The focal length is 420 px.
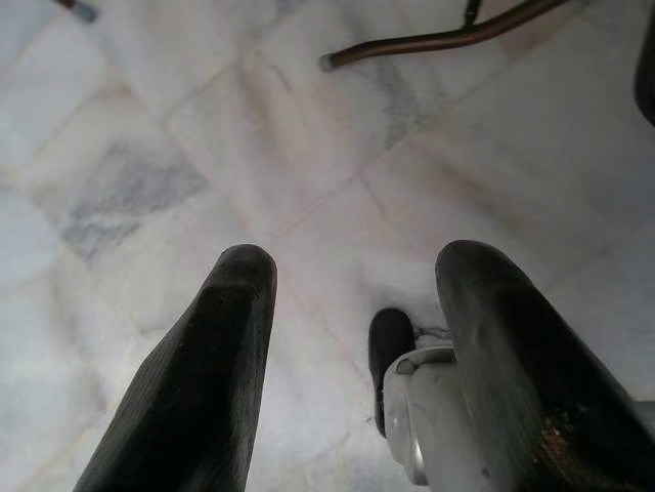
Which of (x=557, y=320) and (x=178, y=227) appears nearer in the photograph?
(x=557, y=320)

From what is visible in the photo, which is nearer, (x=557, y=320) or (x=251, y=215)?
(x=557, y=320)

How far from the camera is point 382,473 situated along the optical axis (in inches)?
24.19

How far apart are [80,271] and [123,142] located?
21.7 cm

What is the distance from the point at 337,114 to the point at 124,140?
347 millimetres

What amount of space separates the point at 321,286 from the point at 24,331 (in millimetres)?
484

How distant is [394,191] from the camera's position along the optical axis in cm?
64.0

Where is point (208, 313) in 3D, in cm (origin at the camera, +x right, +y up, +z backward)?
(-2.0, -1.1, -6.7)

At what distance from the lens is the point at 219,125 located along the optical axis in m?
0.660

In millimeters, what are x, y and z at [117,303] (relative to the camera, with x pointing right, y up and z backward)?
(-338, -91, -653)

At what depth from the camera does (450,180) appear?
636 millimetres

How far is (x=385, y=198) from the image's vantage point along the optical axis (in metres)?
0.640

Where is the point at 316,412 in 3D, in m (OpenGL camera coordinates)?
(-0.021, -0.251, -0.625)

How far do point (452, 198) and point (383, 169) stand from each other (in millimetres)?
115

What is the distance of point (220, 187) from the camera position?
2.148ft

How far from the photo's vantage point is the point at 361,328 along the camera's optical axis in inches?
24.77

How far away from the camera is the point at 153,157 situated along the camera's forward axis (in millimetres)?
663

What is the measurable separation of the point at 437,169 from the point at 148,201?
0.458 m

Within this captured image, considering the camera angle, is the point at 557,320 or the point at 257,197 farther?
the point at 257,197

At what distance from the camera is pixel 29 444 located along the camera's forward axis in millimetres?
649

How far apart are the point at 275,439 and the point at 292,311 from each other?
0.195 meters
